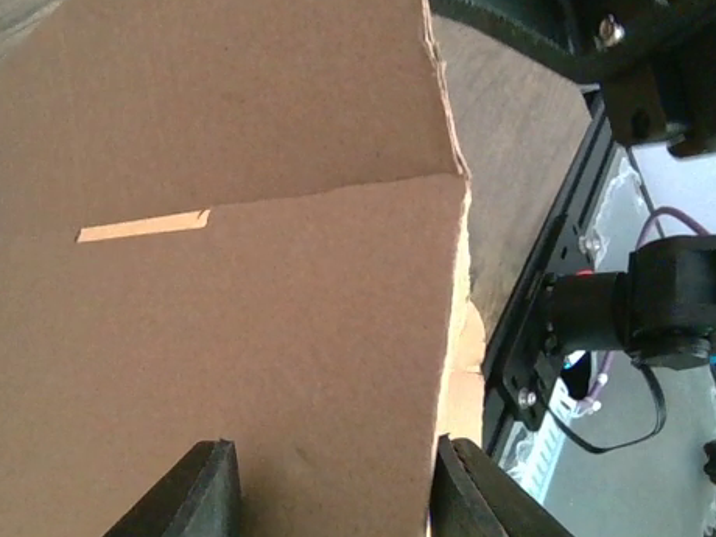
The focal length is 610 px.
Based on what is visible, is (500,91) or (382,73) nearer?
(382,73)

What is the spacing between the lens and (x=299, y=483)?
0.291ft

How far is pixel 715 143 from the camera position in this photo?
157mm

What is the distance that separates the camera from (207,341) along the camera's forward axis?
11.2 cm

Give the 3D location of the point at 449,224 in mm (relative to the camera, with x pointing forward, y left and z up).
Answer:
(88, -13, 6)

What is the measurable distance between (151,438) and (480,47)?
1.514 ft

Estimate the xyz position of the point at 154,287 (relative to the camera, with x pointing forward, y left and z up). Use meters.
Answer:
(0.130, 0.044, -0.004)

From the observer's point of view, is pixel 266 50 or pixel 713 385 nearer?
pixel 266 50

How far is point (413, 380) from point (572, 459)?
0.51m

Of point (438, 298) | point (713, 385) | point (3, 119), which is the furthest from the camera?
point (713, 385)

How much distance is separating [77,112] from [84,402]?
0.249 feet

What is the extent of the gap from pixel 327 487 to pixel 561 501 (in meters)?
0.49

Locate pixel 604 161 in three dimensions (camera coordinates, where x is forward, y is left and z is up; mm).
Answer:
(666, -266, 116)

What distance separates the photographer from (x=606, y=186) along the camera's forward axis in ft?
2.17

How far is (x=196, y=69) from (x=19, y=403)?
10.5 centimetres

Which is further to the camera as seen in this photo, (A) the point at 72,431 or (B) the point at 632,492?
(B) the point at 632,492

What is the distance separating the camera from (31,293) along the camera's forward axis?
17.7cm

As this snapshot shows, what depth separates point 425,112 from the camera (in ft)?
0.29

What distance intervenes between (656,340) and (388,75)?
1.325 feet

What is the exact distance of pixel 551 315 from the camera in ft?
1.64

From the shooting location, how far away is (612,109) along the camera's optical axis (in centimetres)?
17.0

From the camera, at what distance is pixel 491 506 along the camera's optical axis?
70 mm

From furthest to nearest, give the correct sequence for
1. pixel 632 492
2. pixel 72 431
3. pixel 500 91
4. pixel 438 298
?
pixel 632 492, pixel 500 91, pixel 72 431, pixel 438 298
